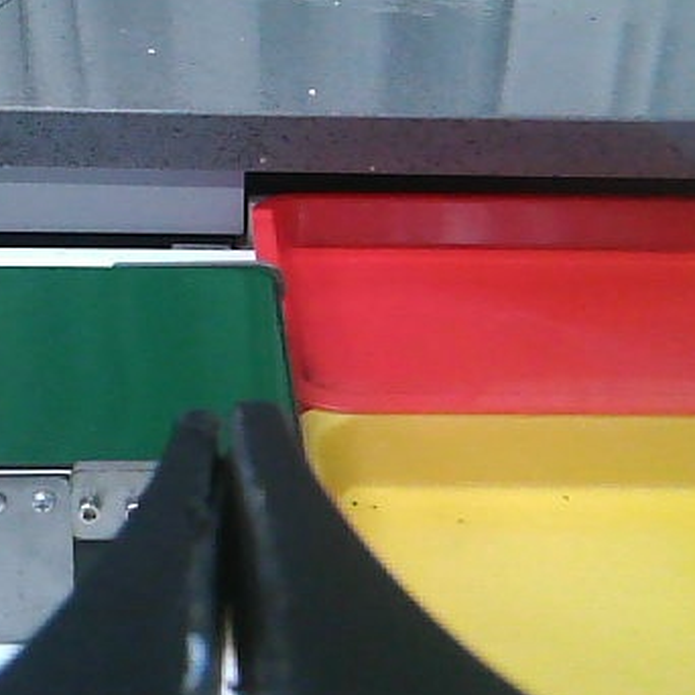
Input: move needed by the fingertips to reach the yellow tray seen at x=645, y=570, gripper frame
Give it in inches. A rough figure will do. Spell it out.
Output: Six inches to the right, seven inches down, eight inches forward
